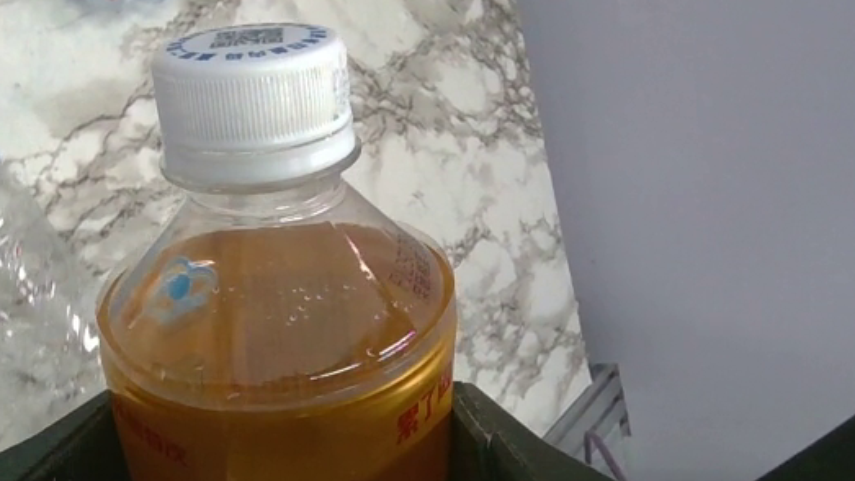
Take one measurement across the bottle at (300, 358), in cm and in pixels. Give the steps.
True span: about 5.9 cm
Endpoints: (102, 358), (452, 358)
Span in pixels = 452 - 102 = 350 px
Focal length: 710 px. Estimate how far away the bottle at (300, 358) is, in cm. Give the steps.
Depth = focal length * true span / span in pixels = 710 * 5.9 / 350 = 12.0 cm
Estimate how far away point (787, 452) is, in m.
0.715
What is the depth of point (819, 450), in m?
0.222
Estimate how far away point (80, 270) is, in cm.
32.5
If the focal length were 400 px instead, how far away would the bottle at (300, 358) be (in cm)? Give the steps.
Depth = focal length * true span / span in pixels = 400 * 5.9 / 350 = 6.7 cm
